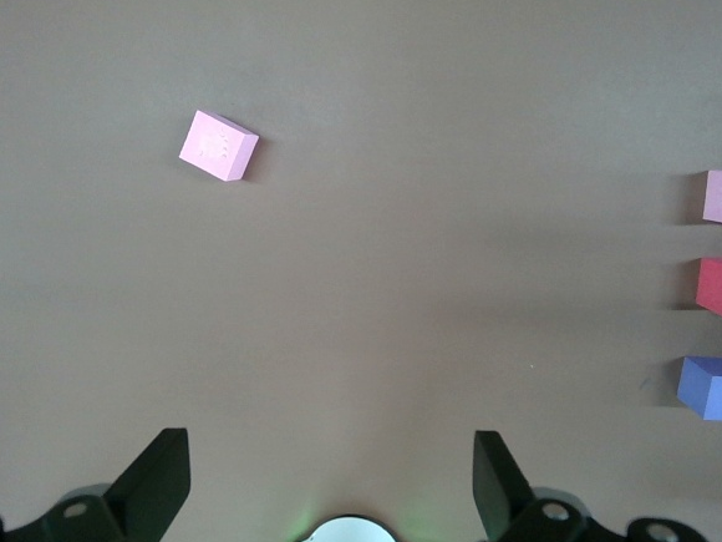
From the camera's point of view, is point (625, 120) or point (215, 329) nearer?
point (625, 120)

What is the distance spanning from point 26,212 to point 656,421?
914 millimetres

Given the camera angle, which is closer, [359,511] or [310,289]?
[310,289]

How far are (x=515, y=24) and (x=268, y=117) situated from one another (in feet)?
1.03

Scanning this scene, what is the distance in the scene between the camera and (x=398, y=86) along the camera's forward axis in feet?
1.92

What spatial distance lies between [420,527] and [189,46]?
0.74m

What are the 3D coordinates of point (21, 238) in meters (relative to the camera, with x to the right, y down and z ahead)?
(-0.474, -0.045, 0.668)

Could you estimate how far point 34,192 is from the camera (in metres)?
0.65

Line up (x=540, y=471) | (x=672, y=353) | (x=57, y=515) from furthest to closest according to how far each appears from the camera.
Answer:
(x=540, y=471) → (x=672, y=353) → (x=57, y=515)

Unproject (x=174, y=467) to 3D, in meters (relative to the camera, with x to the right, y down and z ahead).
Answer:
(-0.055, 0.058, 0.141)

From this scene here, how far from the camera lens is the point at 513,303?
24.99 inches

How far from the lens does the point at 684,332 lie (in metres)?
0.63

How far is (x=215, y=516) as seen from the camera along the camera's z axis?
29.45 inches

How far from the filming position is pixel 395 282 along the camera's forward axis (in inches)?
25.21

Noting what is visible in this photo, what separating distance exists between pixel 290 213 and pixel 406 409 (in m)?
0.32

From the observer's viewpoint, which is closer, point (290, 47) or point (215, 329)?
point (290, 47)

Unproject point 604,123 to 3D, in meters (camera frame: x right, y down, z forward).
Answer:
(0.292, -0.177, 0.578)

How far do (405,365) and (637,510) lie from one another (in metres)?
0.40

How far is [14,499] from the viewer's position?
0.77m

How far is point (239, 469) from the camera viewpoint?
725 mm

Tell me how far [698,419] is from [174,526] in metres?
0.79

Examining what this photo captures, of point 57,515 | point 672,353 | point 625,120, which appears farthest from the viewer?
point 672,353

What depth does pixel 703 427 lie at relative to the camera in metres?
0.66
